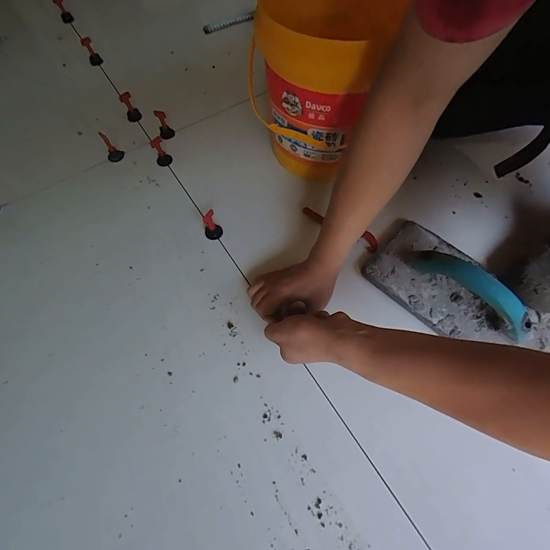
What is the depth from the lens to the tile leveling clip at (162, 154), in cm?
58.2
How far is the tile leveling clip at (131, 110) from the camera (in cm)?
65.1
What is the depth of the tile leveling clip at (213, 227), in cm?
50.1
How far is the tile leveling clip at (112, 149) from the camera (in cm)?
58.9
